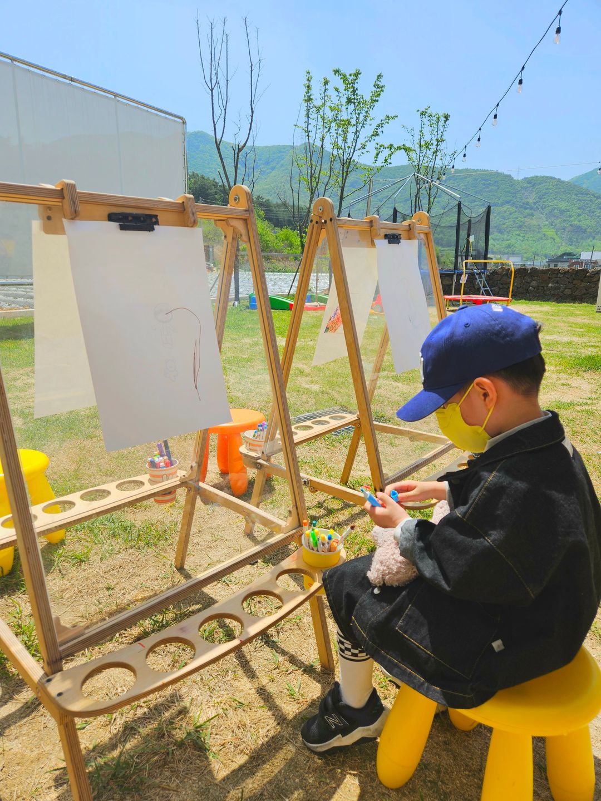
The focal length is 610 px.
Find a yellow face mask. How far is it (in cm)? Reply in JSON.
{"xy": [462, 427], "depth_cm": 101.0}
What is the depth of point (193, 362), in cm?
123.5
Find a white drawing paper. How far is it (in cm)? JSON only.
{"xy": [147, 331], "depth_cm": 115.0}
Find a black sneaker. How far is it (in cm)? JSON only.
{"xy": [343, 722], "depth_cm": 117.0}
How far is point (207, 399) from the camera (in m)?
1.253
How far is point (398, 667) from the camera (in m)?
0.971
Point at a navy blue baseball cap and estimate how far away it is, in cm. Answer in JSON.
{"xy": [469, 353], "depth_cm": 95.1}
